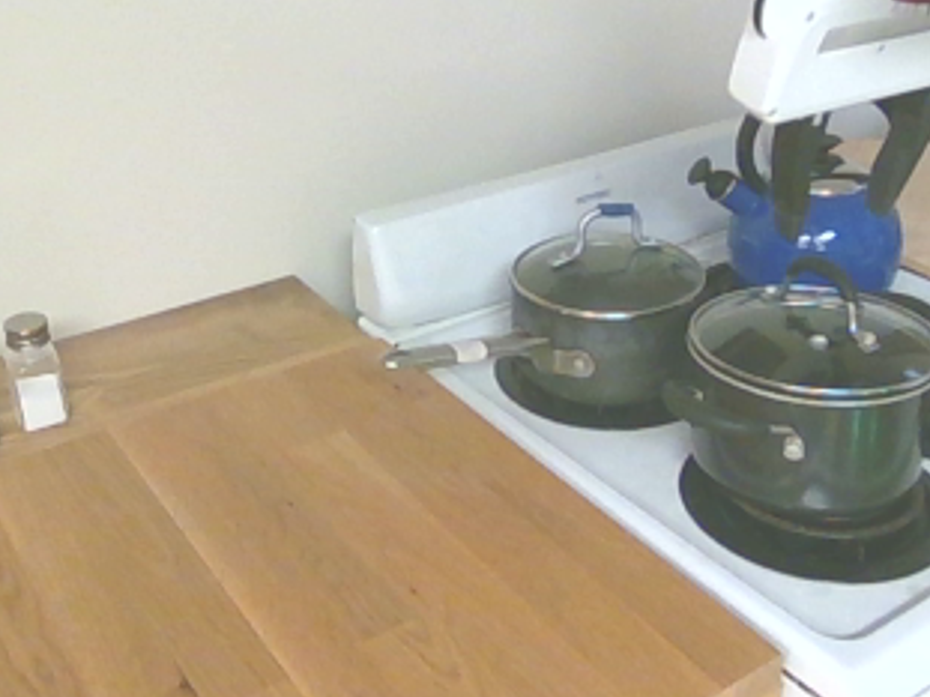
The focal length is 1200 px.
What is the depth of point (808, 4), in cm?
62.4
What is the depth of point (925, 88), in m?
0.71
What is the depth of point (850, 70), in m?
0.67
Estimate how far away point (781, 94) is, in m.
0.65
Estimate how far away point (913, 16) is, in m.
0.67
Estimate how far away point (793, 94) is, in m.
0.66
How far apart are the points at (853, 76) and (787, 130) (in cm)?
5.1
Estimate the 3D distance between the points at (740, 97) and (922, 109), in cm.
14.1
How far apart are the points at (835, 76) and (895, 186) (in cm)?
12.9
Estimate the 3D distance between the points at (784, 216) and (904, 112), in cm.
9.4
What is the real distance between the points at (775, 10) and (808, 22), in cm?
1.8
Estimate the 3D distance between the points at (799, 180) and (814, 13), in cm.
12.0
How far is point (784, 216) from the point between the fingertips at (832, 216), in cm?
4.1
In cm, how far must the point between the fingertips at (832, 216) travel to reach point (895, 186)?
4.2
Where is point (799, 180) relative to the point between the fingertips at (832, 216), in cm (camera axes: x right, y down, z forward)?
-3.7, -2.0, -4.7
